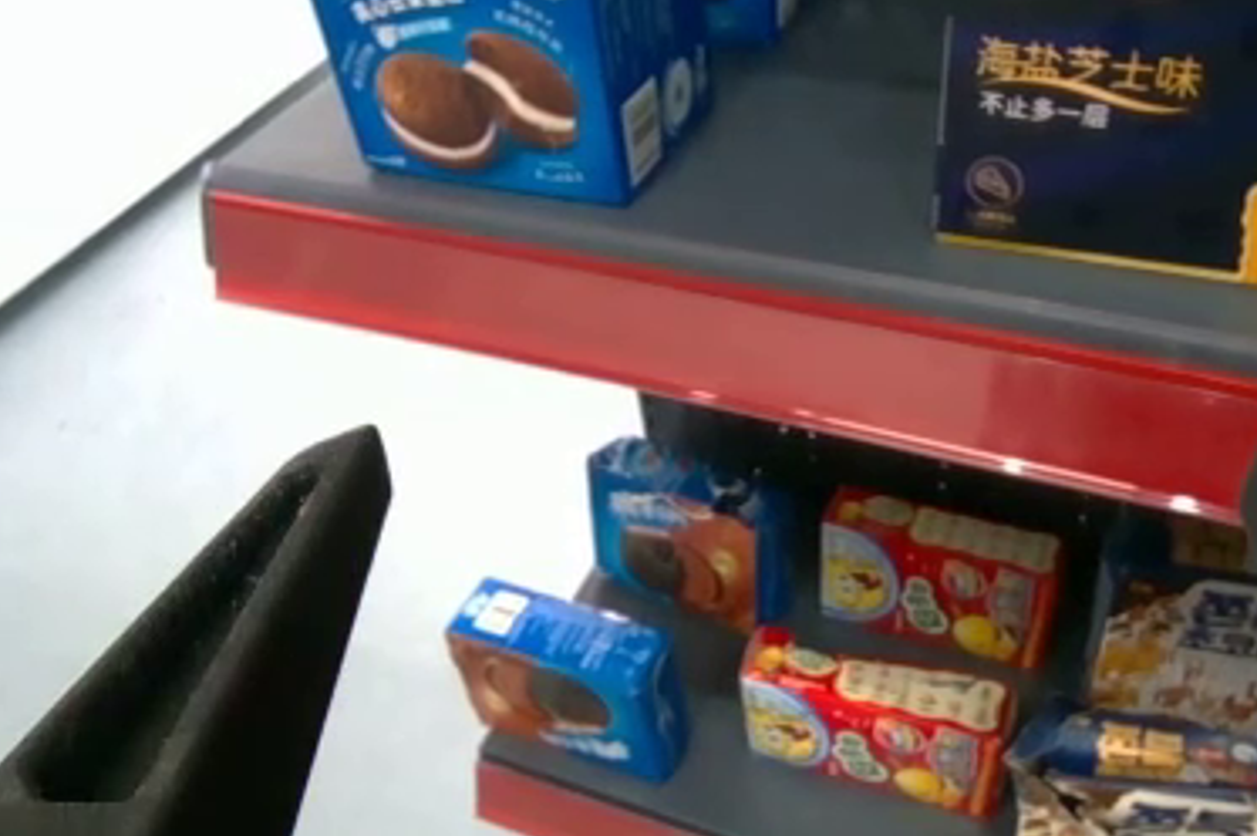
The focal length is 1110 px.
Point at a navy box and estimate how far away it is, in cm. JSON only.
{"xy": [513, 18], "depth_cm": 32.6}
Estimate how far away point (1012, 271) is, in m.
0.324
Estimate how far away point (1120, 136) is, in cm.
29.7
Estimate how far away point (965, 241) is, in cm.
33.6
